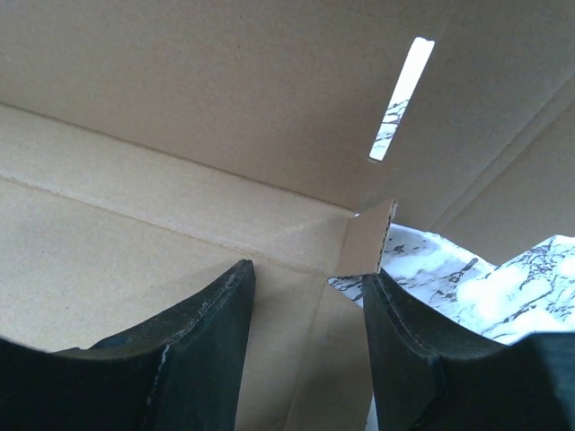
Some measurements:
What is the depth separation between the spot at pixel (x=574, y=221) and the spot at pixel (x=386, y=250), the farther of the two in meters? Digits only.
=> 0.042
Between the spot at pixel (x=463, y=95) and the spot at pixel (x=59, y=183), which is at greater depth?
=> spot at pixel (x=59, y=183)
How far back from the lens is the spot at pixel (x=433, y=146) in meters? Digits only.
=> 0.110
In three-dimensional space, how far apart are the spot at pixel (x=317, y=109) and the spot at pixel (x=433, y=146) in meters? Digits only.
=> 0.036
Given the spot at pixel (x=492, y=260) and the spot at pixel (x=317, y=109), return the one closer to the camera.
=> spot at pixel (x=317, y=109)
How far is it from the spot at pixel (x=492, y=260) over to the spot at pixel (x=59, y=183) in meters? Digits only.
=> 0.180
